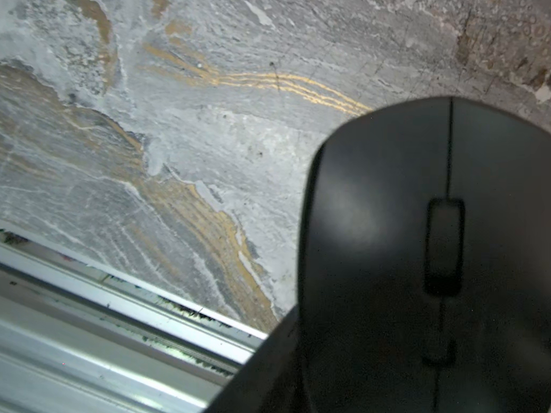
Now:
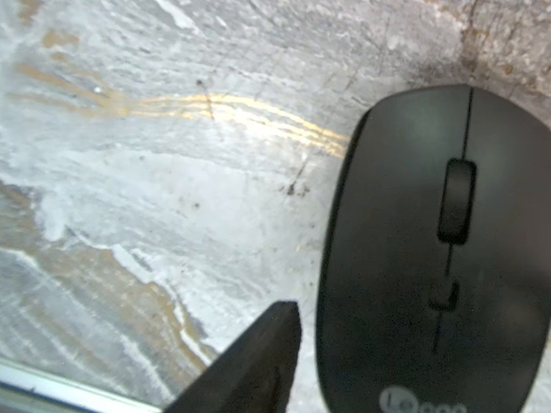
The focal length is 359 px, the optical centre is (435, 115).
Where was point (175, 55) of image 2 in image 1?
[257, 43]
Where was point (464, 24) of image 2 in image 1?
[459, 32]
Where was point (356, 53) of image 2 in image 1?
[383, 48]
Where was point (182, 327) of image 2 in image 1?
[240, 248]
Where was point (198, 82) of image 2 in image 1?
[271, 63]
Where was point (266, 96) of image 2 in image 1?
[317, 76]
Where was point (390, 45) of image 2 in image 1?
[407, 44]
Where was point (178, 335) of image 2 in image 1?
[236, 255]
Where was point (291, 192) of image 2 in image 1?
hidden
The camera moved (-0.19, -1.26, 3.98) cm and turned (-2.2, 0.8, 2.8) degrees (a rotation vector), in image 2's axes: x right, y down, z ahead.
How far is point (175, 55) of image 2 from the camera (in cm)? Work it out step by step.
Match in image 1: (257, 43)
Lens distortion: small
Corrected for the turn = (257, 43) rotated by (2.2, -0.8, -2.8) degrees = (246, 37)
Disparity in x = 246 − 175 = 71 px
Pixels from centre = 246 − 435 = -189 px
Depth = (focal length × move right − pixels from centre × move ahead) / disparity = (359 × (-0.19) − (-189) × 3.98) / 71 = (-68.21 − (-752.22)) / 71 = 684.01 / 71 = 9.6 cm
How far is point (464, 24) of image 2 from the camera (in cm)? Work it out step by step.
Match in image 1: (459, 32)
Lens distortion: small, but non-square pixels can throw off triangulation
Depth by eye ≈ 9.5 cm
